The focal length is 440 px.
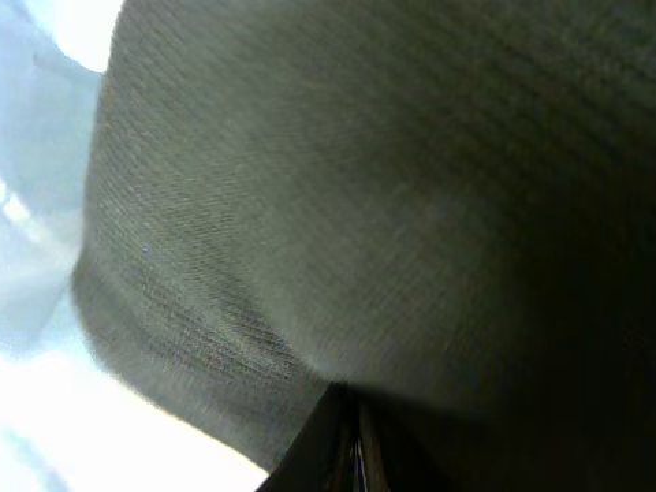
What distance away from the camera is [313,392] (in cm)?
10.1

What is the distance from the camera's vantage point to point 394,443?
0.064 meters

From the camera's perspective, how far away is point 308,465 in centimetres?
5.9

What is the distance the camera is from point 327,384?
0.097m
